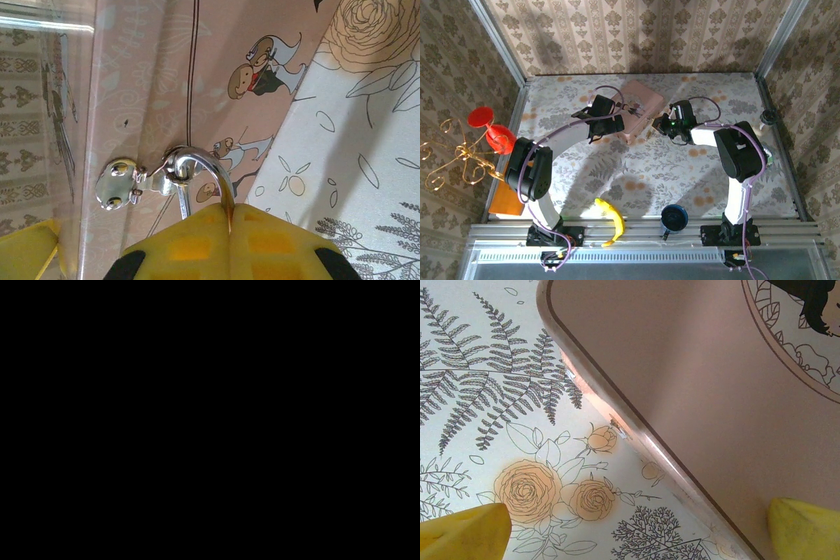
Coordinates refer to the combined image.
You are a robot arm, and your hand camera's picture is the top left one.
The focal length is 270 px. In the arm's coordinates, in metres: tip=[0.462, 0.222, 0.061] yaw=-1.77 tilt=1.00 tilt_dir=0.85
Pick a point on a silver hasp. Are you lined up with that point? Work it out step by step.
Silver hasp: at (126, 181)
Going straight down, the gripper lands at: (310, 194)
Gap right in the image ≈ -0.014 m
Gap up in the image ≈ 0.015 m
Image right, in the arm's axes = (cos(yaw), sin(yaw)) = (cos(-1.77), sin(-1.77)) = (-0.198, -0.980)
Image up, in the arm's axes = (-sin(yaw), cos(yaw)) = (0.980, -0.198)
Move = gap right * image right + gap up * image up = -0.014 * (-0.198, -0.980) + 0.015 * (0.980, -0.198) = (0.017, 0.011) m
Target = tip + move = (0.462, 0.222) + (0.017, 0.011) = (0.479, 0.233) m
Length of the move = sqrt(0.017^2 + 0.011^2) = 0.02025 m
Lined up (within 0.02 m)? 0.02025 >= 0.02, so no
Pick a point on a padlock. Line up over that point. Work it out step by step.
Padlock: at (215, 164)
Going straight down, the gripper lands at: (310, 194)
Gap right in the image ≈ 0.001 m
Gap up in the image ≈ 0.020 m
Image right, in the arm's axes = (cos(yaw), sin(yaw)) = (cos(-1.77), sin(-1.77)) = (-0.198, -0.980)
Image up, in the arm's axes = (-sin(yaw), cos(yaw)) = (0.980, -0.198)
Move = gap right * image right + gap up * image up = 0.001 * (-0.198, -0.980) + 0.020 * (0.980, -0.198) = (0.019, -0.005) m
Target = tip + move = (0.462, 0.222) + (0.019, -0.005) = (0.481, 0.217) m
Length of the move = sqrt(0.019^2 + (-0.005)^2) = 0.01965 m
Lined up already (within 0.02 m)? 0.01965 < 0.02, so yes
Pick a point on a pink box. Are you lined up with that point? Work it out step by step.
Pink box: at (140, 53)
Going straight down, the gripper lands at: (310, 194)
Gap right in the image ≈ 0.008 m, after correcting for the viewing angle (in raw pixels, the point is left of the landing spot)
Gap up in the image ≈ 0.052 m
Image right, in the arm's axes = (cos(yaw), sin(yaw)) = (cos(-1.77), sin(-1.77)) = (-0.198, -0.980)
Image up, in the arm's axes = (-sin(yaw), cos(yaw)) = (0.980, -0.198)
Move = gap right * image right + gap up * image up = 0.008 * (-0.198, -0.980) + 0.052 * (0.980, -0.198) = (0.049, -0.018) m
Target = tip + move = (0.462, 0.222) + (0.049, -0.018) = (0.511, 0.204) m
Length of the move = sqrt(0.049^2 + (-0.018)^2) = 0.052 m
Lined up (within 0.02 m)? 0.052 >= 0.02, so no
